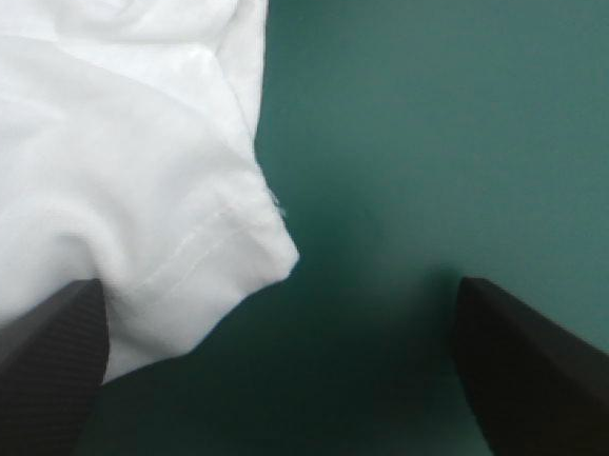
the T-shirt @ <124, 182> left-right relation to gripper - Left
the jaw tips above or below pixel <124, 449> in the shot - Above
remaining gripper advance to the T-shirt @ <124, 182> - 1.1 cm
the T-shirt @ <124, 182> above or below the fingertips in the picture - Above
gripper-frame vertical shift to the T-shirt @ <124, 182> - Up 2.9 cm
